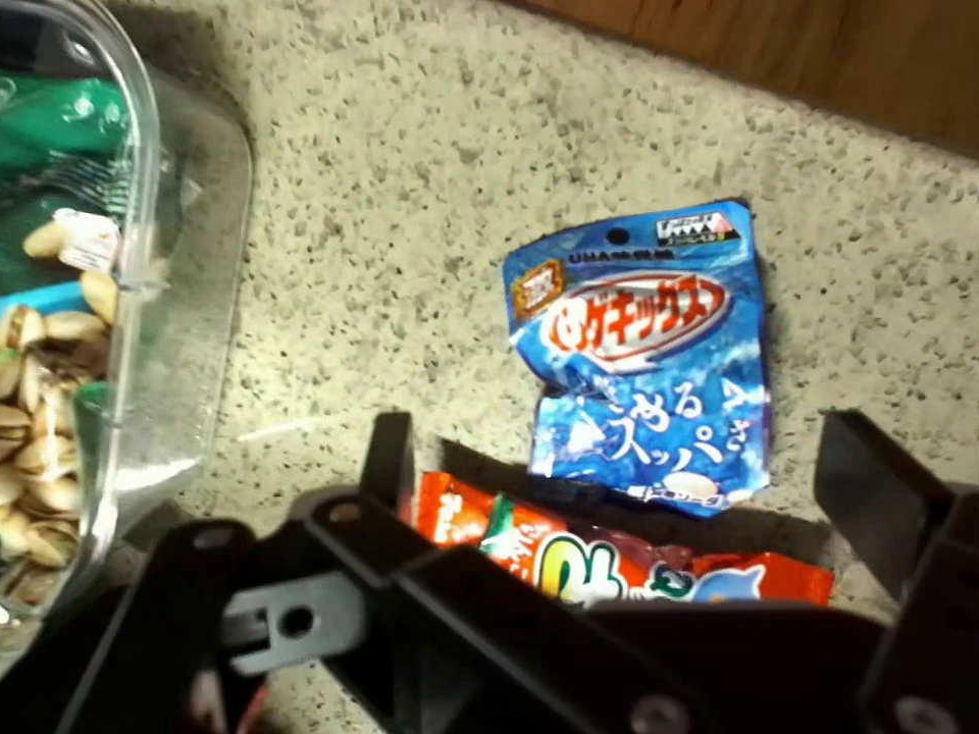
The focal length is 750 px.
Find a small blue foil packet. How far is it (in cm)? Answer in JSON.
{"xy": [659, 376], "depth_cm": 23.3}
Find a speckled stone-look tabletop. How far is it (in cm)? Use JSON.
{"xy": [373, 255], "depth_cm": 27.6}
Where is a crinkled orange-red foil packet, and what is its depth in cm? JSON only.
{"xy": [578, 562], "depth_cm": 25.2}
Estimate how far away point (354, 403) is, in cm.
28.9
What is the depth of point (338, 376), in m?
0.288
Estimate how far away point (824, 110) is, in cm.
23.8
